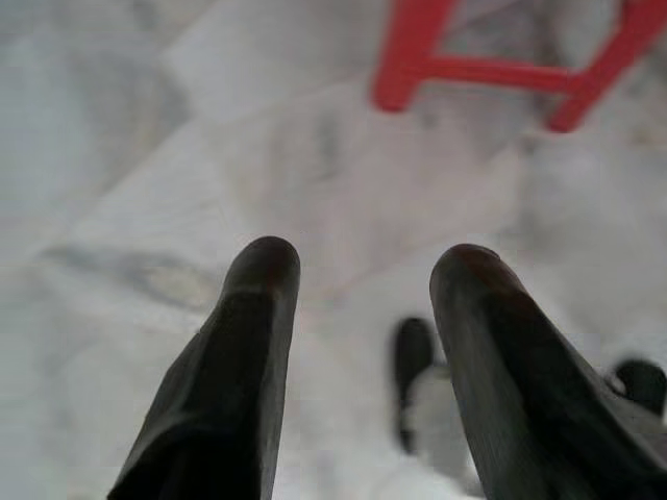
Find the distance between point (572,365) and the camera. (Unit: metres) Digits only. 0.062
Tell me which of point (329,381) and point (254,341) sits nearer to the lens. point (254,341)
What depth would a depth sensor at the camera report for point (356,24), in metres? Digits only. 0.780
Let me know the depth of point (77,175). (Unit: metres) Digits only. 0.760
Checking: how far is point (265,49) from my camera right now, in metres? Digits only. 0.772
